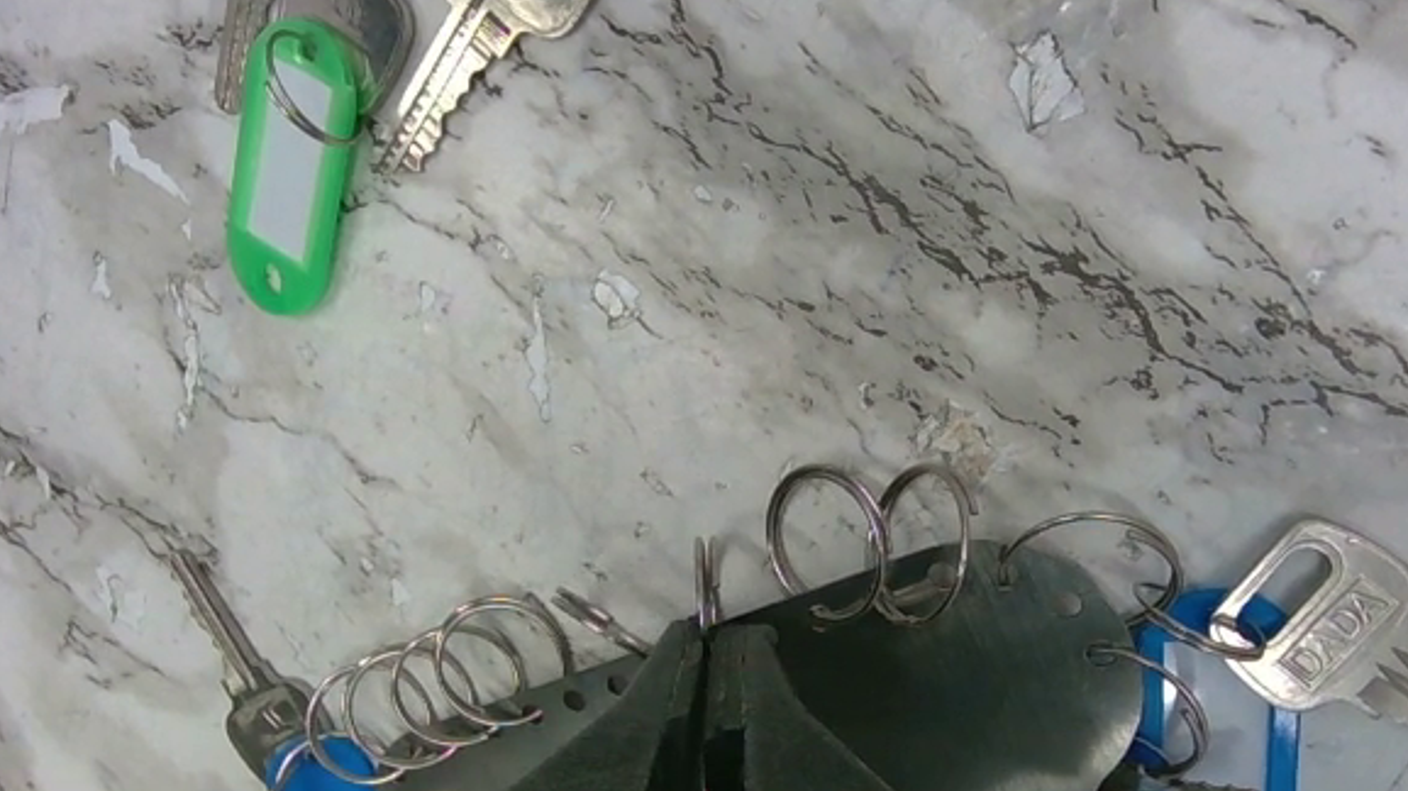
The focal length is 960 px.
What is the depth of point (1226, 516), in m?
0.131
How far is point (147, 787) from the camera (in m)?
0.221
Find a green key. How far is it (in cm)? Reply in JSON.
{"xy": [301, 123], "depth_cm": 15.4}
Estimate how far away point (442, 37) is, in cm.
14.6
